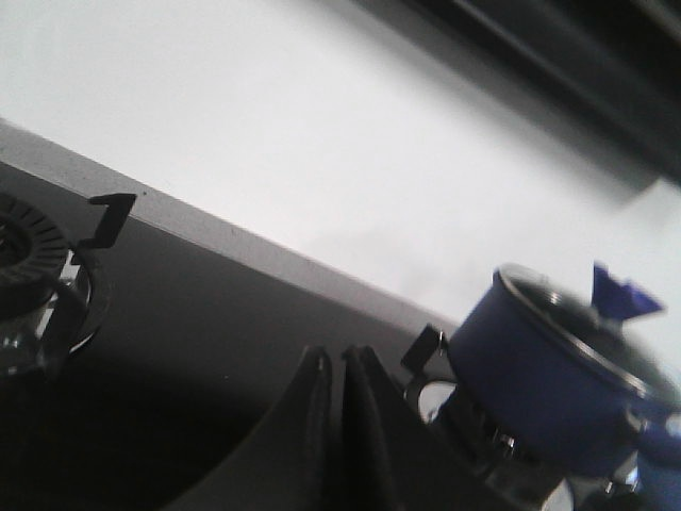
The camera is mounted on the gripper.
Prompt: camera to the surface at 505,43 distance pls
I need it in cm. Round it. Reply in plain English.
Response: The distance between the lens and the surface at 505,43 is 51 cm.

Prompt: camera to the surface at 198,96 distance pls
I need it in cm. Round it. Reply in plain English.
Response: The distance between the lens and the surface at 198,96 is 54 cm.

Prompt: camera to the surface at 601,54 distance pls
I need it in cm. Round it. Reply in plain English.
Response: The distance between the lens and the surface at 601,54 is 55 cm.

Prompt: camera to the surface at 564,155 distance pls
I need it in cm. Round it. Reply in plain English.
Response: The distance between the lens and the surface at 564,155 is 64 cm.

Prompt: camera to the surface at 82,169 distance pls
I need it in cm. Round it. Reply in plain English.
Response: The distance between the lens and the surface at 82,169 is 52 cm.

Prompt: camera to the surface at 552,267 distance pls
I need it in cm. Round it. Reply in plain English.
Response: The distance between the lens and the surface at 552,267 is 71 cm.

